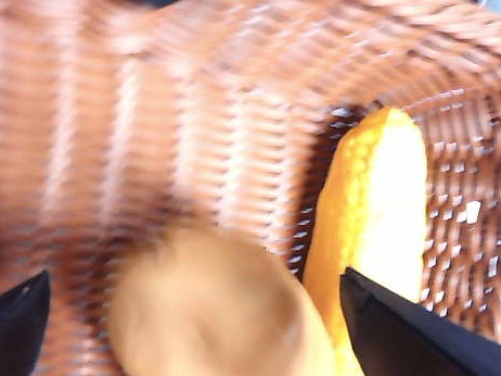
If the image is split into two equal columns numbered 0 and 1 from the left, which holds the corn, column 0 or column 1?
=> column 1
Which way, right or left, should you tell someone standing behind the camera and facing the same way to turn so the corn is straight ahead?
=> right
